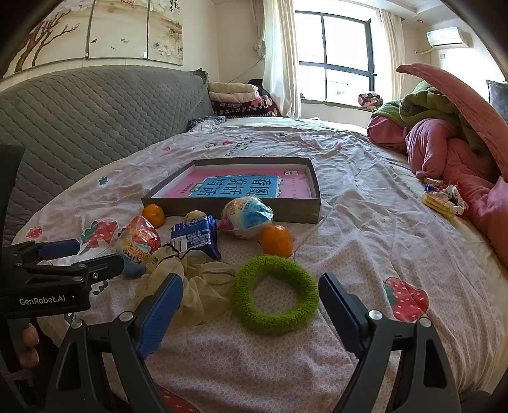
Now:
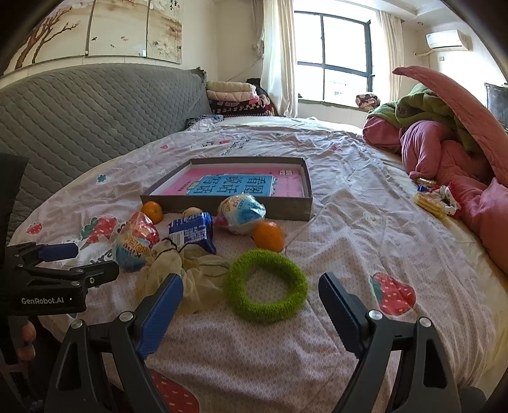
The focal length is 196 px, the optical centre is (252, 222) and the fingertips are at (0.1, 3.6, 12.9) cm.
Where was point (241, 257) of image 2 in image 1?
[247, 264]
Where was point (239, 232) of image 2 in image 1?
[245, 236]
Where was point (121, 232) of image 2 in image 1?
[121, 237]
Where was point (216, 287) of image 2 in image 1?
[220, 296]
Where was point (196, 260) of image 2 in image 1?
[199, 268]
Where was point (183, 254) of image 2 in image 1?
[186, 261]
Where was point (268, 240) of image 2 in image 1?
[275, 245]
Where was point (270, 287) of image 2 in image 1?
[279, 295]
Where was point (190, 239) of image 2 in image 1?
[193, 244]
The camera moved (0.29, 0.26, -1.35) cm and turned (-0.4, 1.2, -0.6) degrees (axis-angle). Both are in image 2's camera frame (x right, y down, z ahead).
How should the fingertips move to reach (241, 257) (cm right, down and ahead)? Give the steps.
In image 1: (247, 264)
Lens distortion: small
Corrected for the turn = (247, 264) rotated by (0.4, -1.2, 0.6) degrees = (242, 263)
Shift in y = 263 - 257 = 6 px, too small to triangulate
Estimated depth: about 18.6 cm
Right of the camera = (x - centre x) * depth / focal length = (241 - 252) * 18.6 / 196 = -1.0 cm
Down from the camera = (y - centre y) * depth / focal length = (257 - 222) * 18.6 / 196 = 3.3 cm
Offset = (right, down, depth) - fingertips = (-1.0, 3.3, 18.6) - (0.1, 3.6, 12.9) = (-1.1, -0.3, 5.7) cm
Between the fingers? no
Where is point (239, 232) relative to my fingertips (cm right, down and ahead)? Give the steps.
In image 1: (245, 236)
Lens distortion: small
Corrected for the turn = (245, 236) rotated by (0.4, -1.2, 0.6) degrees = (241, 235)
Shift in y = 235 - 232 = 3 px, too small to triangulate
Estimated depth: about 24.3 cm
Right of the camera = (x - centre x) * depth / focal length = (239 - 252) * 24.3 / 196 = -1.6 cm
Down from the camera = (y - centre y) * depth / focal length = (232 - 222) * 24.3 / 196 = 1.2 cm
Offset = (right, down, depth) - fingertips = (-1.6, 1.2, 24.3) - (0.1, 3.6, 12.9) = (-1.7, -2.4, 11.4) cm
Between the fingers? no
